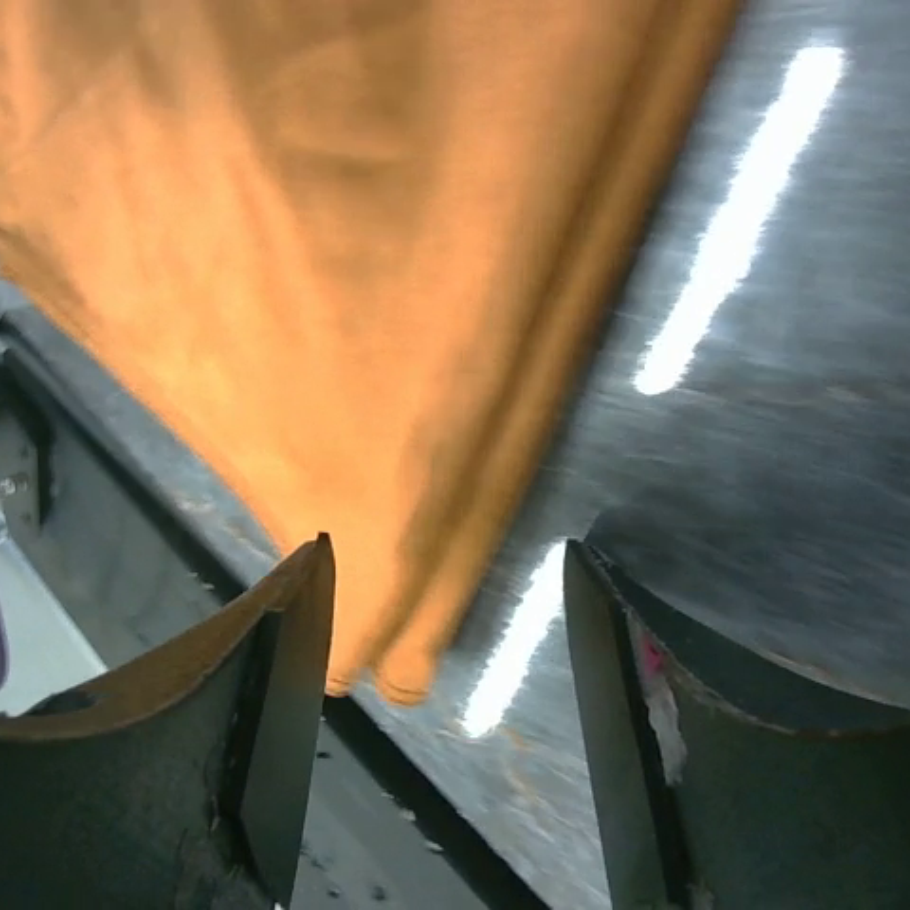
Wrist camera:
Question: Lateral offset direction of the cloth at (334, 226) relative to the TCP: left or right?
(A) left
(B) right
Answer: A

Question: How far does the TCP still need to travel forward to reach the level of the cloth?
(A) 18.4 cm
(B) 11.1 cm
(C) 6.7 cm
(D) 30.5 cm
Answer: C

